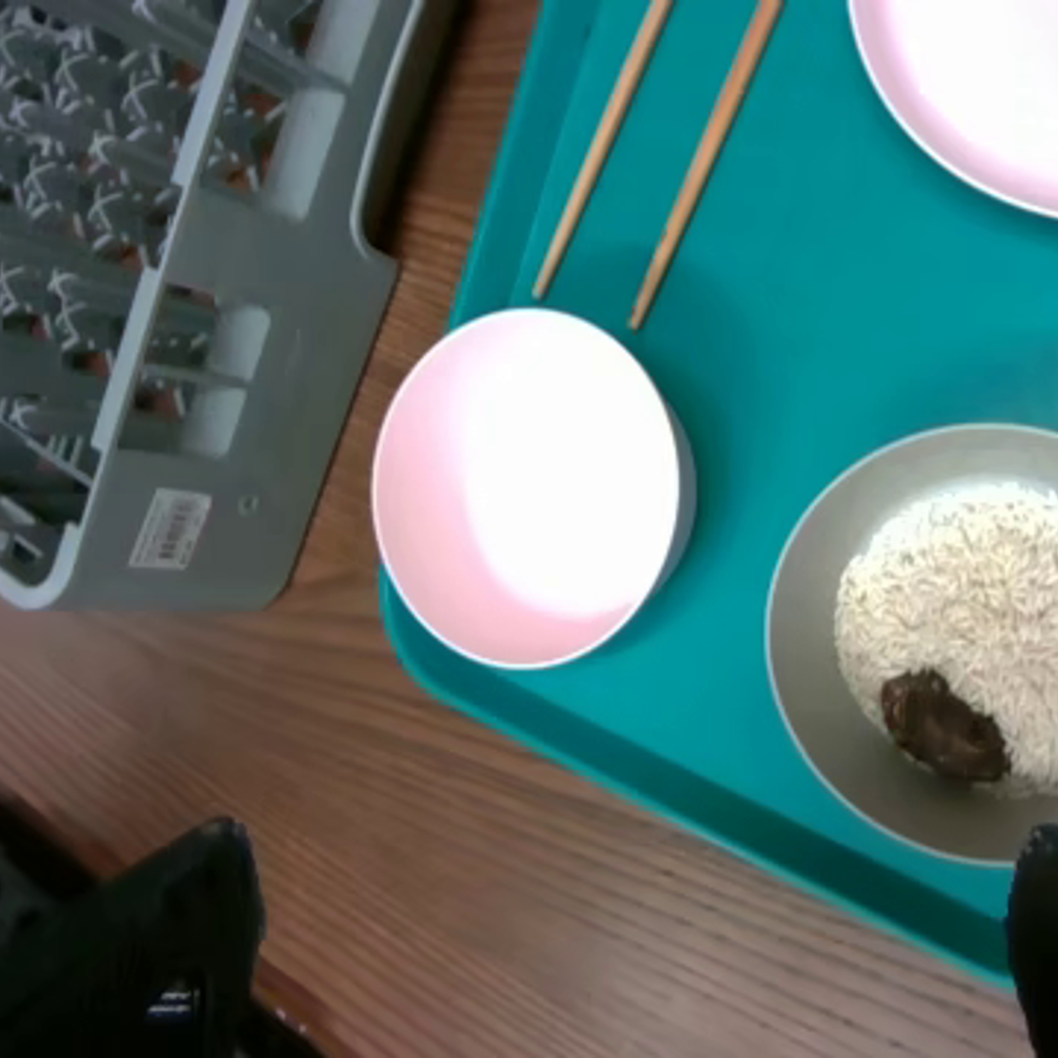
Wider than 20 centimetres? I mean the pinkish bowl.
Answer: no
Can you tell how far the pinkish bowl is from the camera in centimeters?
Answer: 35.8 centimetres
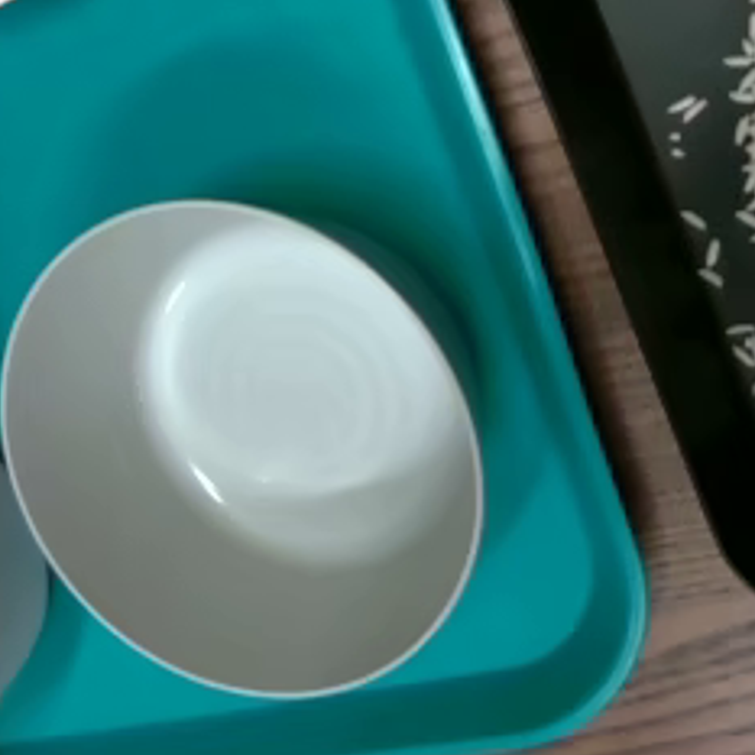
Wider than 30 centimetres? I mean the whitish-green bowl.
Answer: no
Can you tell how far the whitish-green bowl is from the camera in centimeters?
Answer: 28.9 centimetres
